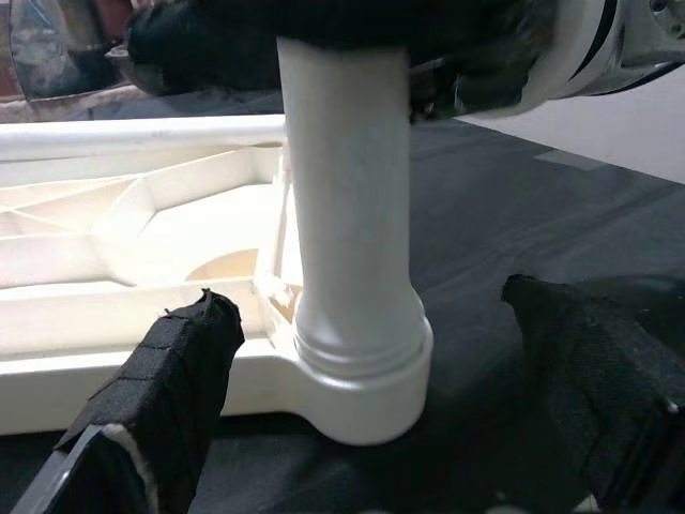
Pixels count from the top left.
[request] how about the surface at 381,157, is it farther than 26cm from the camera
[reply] no
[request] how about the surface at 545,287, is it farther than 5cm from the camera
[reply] yes
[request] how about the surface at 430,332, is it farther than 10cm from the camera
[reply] yes
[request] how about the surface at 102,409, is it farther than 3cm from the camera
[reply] yes
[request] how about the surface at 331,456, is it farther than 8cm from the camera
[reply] yes
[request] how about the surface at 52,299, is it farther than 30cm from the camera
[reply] no
